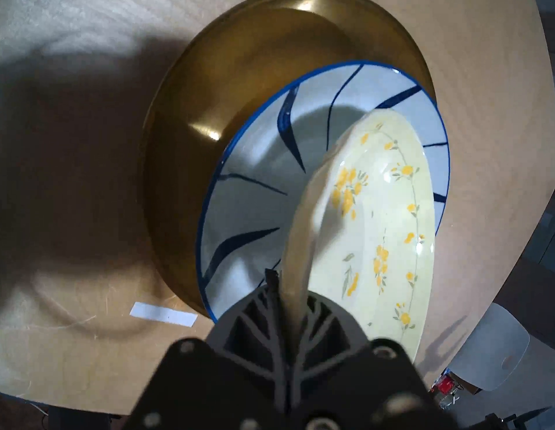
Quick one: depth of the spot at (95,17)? around 10.8 cm
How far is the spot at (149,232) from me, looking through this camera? around 14.8 cm
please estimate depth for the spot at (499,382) around 118.3 cm
